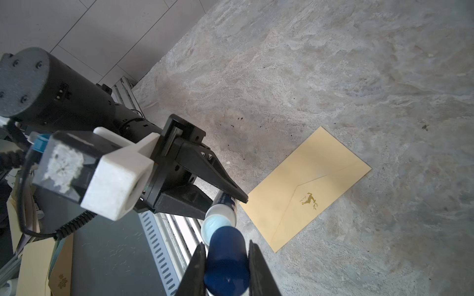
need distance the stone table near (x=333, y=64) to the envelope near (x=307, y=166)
The distance is about 216 millimeters.
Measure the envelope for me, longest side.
I'd put the envelope at 221 millimeters.
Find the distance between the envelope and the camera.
About 323 millimeters.
